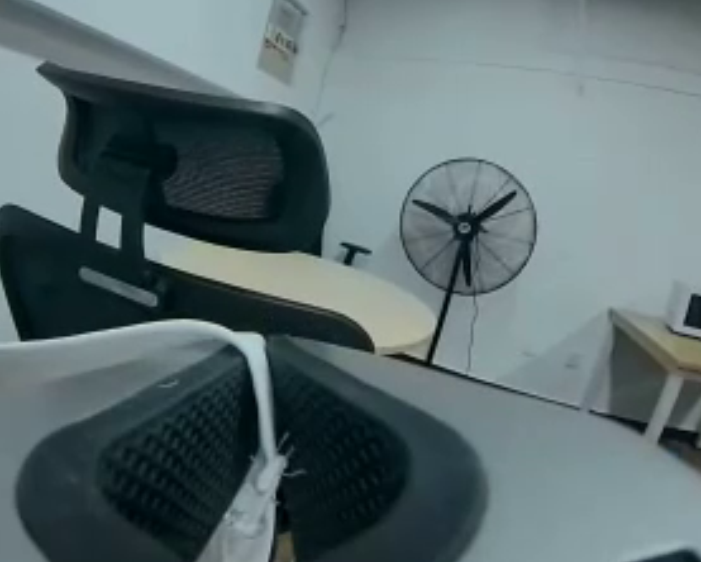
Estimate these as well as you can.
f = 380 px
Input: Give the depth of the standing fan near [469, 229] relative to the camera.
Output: 7 feet
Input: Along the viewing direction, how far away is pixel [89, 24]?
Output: 3 feet
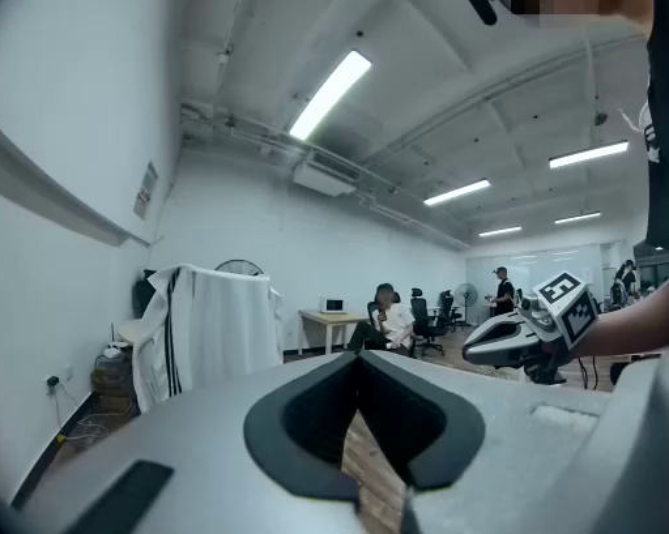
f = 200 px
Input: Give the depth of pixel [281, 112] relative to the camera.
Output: 7 feet
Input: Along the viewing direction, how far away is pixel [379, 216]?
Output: 14 feet
